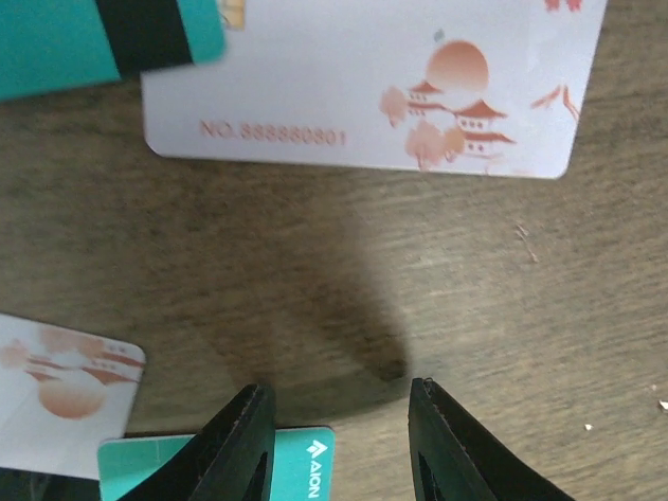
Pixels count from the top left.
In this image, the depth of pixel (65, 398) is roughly 8.7cm.
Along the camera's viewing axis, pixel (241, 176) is 8.0cm out.
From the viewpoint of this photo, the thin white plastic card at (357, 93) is 7.8cm away.
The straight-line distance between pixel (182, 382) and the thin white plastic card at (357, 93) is 7.1cm.
